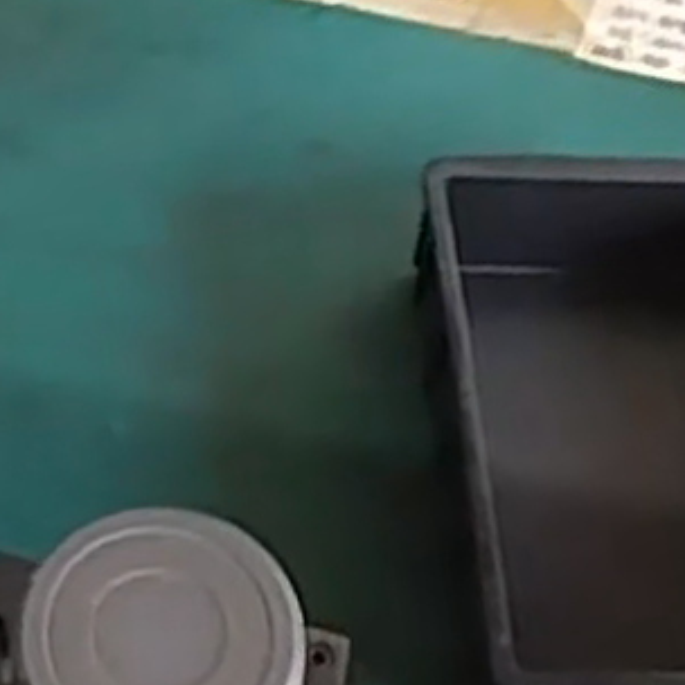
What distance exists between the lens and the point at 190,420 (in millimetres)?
821

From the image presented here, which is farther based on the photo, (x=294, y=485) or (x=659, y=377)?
(x=659, y=377)

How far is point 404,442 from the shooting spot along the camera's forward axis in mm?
836

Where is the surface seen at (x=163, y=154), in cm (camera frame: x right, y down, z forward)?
(-10.2, -10.7, 91.6)

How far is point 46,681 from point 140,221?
19.23 inches

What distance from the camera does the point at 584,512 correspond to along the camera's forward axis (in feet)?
2.596

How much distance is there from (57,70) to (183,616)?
0.591 meters

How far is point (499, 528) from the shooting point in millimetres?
742

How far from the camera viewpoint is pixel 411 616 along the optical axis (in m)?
0.796

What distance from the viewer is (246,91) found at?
966mm

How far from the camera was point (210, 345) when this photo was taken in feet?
2.757

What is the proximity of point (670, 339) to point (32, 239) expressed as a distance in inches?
13.82

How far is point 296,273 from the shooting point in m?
0.875

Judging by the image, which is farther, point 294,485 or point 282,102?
point 282,102

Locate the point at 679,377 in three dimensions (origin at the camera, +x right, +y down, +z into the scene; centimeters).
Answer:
(17.9, 1.7, 89.5)

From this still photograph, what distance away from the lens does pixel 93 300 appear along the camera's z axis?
0.846 meters

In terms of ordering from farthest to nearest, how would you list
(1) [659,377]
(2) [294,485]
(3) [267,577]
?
(1) [659,377] > (2) [294,485] > (3) [267,577]

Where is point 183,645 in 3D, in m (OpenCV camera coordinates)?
(-0.042, 0.079, 0.432)

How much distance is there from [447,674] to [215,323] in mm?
210

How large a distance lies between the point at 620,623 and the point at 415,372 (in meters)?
0.179

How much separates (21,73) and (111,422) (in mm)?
257

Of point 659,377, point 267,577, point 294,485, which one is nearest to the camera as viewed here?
point 267,577
